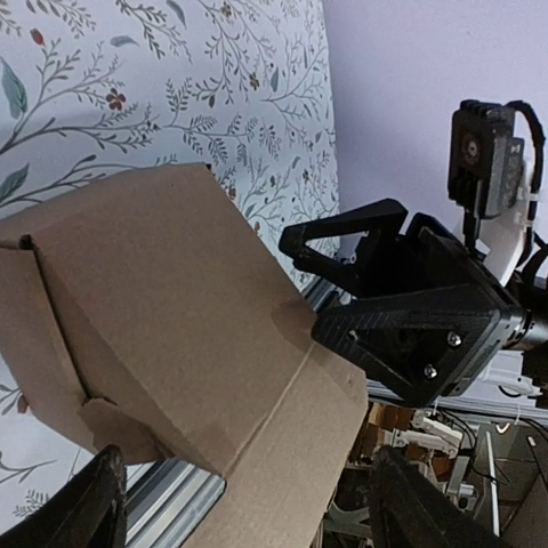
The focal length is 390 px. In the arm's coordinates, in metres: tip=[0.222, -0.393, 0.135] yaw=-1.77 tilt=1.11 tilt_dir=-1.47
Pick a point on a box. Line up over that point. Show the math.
Box: at (148, 322)
Going straight down, the gripper lands at: (53, 388)
Error right in the image: about 0.019 m
Error up in the image: about 0.028 m
Image right, in the arm's axes = (cos(yaw), sin(yaw)) = (cos(-1.77), sin(-1.77)) = (-0.198, -0.980)
Image up, in the arm's axes = (-sin(yaw), cos(yaw)) = (0.980, -0.198)
Move = error right * image right + error up * image up = 0.019 * (-0.198, -0.980) + 0.028 * (0.980, -0.198) = (0.024, -0.024) m
Target = tip + move = (0.222, -0.393) + (0.024, -0.024) = (0.246, -0.417) m
Distance to move = sqrt(0.024^2 + (-0.024)^2) = 0.034 m
Lined up to begin with (within 0.02 m)? 0.034 >= 0.02, so no
